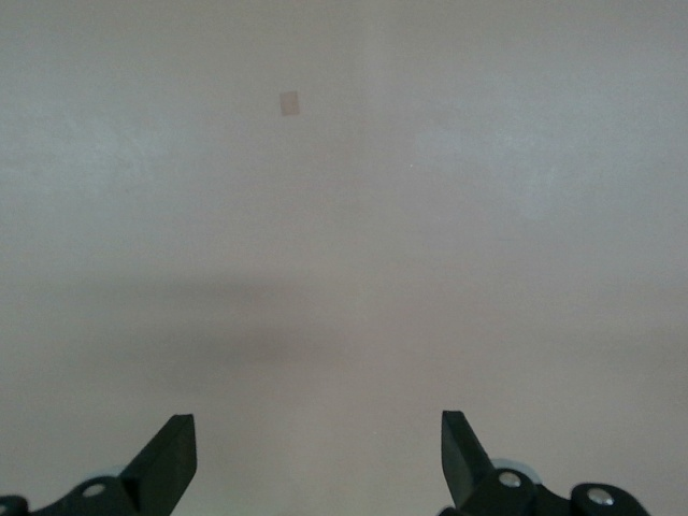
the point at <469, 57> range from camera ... 0.519 m.
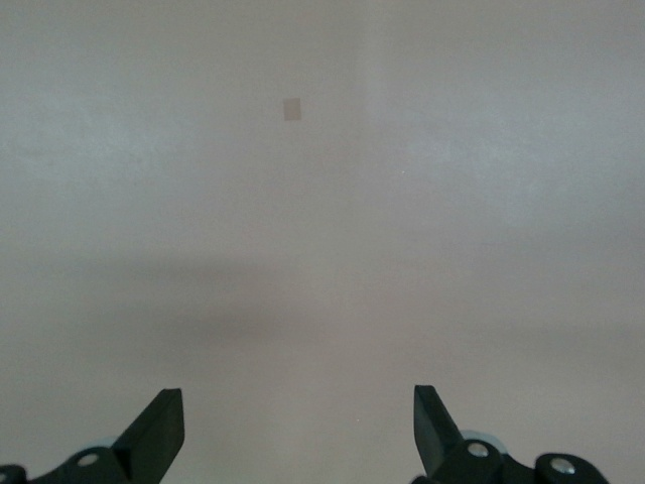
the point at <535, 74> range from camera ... 0.521 m.
